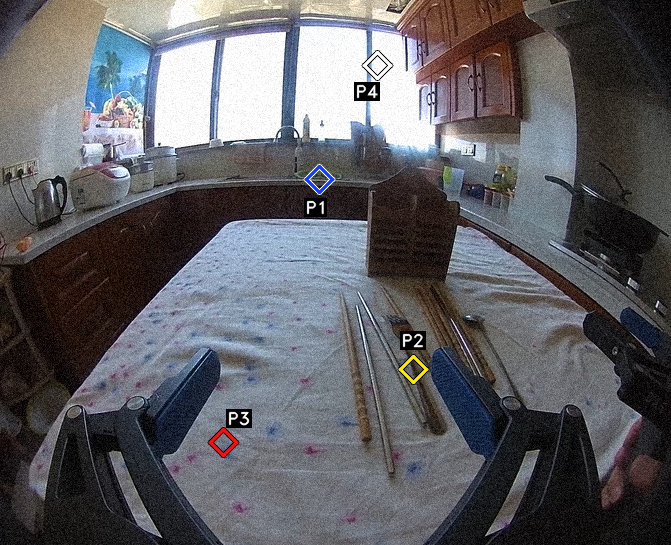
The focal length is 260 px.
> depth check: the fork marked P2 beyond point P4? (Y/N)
N.
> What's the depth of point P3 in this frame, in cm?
15.3 centimetres.
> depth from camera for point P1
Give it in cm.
It's about 141.6 centimetres away.
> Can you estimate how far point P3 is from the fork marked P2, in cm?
18.4 centimetres
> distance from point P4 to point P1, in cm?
Looks like 139.2 centimetres.
